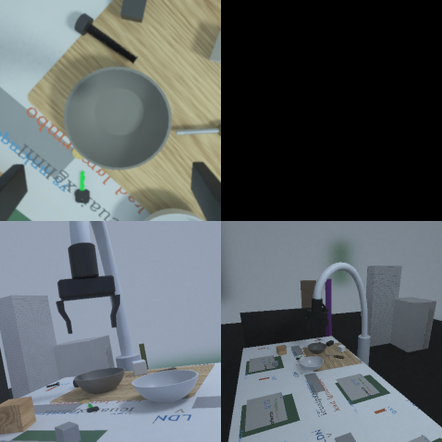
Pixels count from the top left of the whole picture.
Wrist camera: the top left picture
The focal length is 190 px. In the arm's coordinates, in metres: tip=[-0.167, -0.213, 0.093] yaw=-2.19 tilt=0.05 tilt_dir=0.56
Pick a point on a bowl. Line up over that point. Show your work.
Bowl: at (117, 118)
Spot straight below the gripper: (121, 112)
Gap right in the picture ≈ -0.006 m
Gap up in the picture ≈ -0.008 m
Picture right, in the arm's axes = (cos(yaw), sin(yaw)) = (cos(-2.19), sin(-2.19)) = (-0.580, -0.814)
Picture up, in the arm's axes = (-sin(yaw), cos(yaw)) = (0.814, -0.580)
Move = gap right × picture right + gap up × picture up = -0.006 × (-0.580, -0.814) + (-0.008) × (0.814, -0.580) = (-0.003, 0.010) m
Goal = tip + move = (-0.167, -0.213) + (-0.003, 0.010) = (-0.170, -0.203) m
Length of the move = √((-0.003)² + 0.010²) = 0.010 m
Lined up to begin with (within 0.02 m)? 0.010 < 0.02, so yes
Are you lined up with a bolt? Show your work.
Bolt: at (87, 27)
Spot straight below the gripper: (121, 112)
Gap right in the picture ≈ -0.035 m
Gap up in the picture ≈ 0.103 m
Picture right, in the arm's axes = (cos(yaw), sin(yaw)) = (cos(-2.19), sin(-2.19)) = (-0.580, -0.814)
Picture up, in the arm's axes = (-sin(yaw), cos(yaw)) = (0.814, -0.580)
Move = gap right × picture right + gap up × picture up = -0.035 × (-0.580, -0.814) + 0.103 × (0.814, -0.580) = (0.104, -0.031) m
Goal = tip + move = (-0.167, -0.213) + (0.104, -0.031) = (-0.063, -0.244) m
Length of the move = √(0.104² + (-0.031)²) = 0.109 m
Lined up (within 0.02 m)? 0.109 ≥ 0.02, so no
